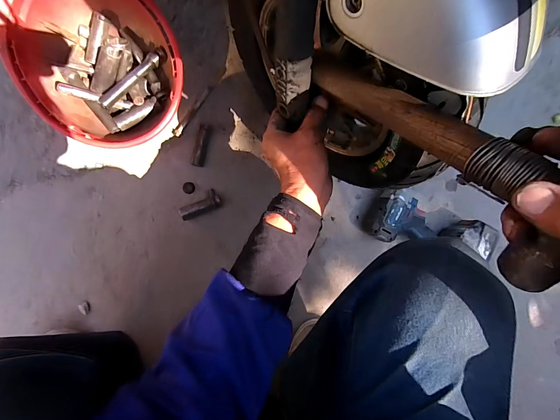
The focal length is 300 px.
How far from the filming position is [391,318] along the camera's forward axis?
27.0 centimetres

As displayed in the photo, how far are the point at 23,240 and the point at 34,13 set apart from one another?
371 millimetres

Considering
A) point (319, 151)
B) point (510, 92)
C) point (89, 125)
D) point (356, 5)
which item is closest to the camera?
point (356, 5)

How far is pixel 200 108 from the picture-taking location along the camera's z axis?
0.570 metres

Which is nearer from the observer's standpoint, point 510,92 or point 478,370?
point 478,370

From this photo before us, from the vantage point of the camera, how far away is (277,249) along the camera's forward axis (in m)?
0.317

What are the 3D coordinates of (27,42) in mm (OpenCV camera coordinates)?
(-362, -240, 427)

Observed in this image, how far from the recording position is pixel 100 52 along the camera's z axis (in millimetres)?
465

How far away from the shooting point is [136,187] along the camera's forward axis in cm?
56.2

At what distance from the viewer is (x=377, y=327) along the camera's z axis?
280mm

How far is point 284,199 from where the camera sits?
0.325 metres

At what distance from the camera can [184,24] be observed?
22.54 inches

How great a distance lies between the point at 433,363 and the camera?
247 mm

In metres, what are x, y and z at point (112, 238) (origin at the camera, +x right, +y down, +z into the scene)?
(-0.314, 0.054, 0.559)

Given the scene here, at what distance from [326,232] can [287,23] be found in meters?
0.424

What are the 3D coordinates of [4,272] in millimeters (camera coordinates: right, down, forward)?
(-491, 111, 531)

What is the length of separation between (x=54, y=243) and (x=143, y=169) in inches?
8.14

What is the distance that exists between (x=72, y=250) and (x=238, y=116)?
1.307 feet

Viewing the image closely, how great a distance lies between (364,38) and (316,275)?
0.465 m

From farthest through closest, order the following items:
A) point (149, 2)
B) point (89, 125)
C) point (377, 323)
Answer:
1. point (89, 125)
2. point (149, 2)
3. point (377, 323)

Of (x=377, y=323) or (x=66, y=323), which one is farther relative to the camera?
(x=66, y=323)

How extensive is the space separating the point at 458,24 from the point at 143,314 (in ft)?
2.006
